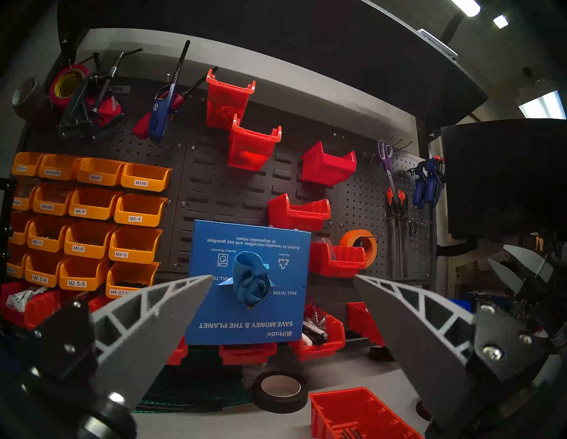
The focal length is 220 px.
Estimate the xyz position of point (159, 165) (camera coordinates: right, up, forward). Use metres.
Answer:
(-0.310, 0.138, 0.513)

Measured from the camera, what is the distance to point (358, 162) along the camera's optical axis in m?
0.73

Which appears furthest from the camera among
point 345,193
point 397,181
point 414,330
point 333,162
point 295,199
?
point 397,181

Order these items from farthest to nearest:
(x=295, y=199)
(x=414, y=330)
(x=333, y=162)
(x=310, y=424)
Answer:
(x=295, y=199) > (x=333, y=162) > (x=310, y=424) > (x=414, y=330)

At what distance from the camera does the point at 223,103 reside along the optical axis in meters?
0.45

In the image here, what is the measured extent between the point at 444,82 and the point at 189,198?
0.91 meters

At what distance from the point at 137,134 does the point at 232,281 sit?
393 millimetres

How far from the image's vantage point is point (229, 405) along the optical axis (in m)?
0.34

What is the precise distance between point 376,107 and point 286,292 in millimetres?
1001

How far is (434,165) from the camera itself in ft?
2.30

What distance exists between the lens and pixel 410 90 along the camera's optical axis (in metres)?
0.71

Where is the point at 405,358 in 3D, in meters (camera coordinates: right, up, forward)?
(0.044, -0.049, 0.068)

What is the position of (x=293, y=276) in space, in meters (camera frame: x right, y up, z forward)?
(0.018, -0.091, 0.342)

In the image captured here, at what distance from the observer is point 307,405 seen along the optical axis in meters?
0.37

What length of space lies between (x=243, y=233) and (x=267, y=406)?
12.60 inches

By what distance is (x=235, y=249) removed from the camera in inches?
12.33

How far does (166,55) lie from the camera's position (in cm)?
64.7

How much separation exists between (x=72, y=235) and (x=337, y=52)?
0.85 meters

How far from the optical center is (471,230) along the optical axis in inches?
22.51

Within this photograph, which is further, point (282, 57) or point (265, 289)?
point (282, 57)

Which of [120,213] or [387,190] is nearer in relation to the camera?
[120,213]

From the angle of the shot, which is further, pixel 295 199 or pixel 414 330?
pixel 295 199

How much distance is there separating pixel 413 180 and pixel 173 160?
2.825 ft
